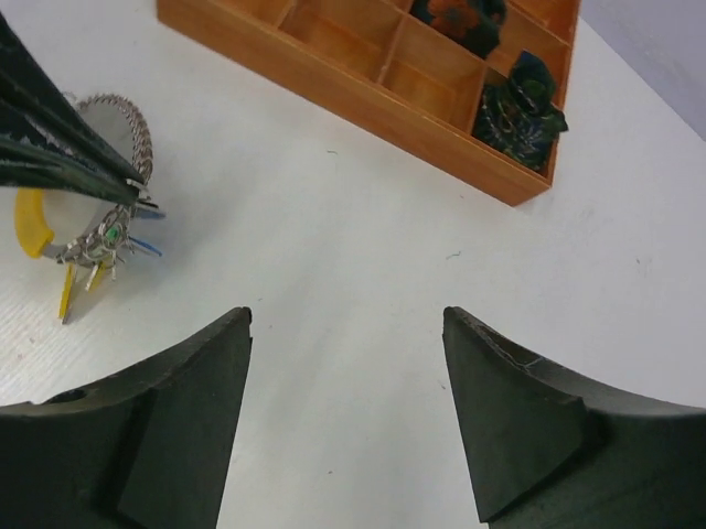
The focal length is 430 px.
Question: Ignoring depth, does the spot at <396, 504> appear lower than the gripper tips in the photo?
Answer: Yes.

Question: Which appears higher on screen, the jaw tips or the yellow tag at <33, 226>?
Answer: In the photo, the yellow tag at <33, 226> appears higher than the jaw tips.

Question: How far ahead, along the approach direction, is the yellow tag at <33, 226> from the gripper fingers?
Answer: 9.5 cm.

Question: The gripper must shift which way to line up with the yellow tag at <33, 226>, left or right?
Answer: Confirmed: left.

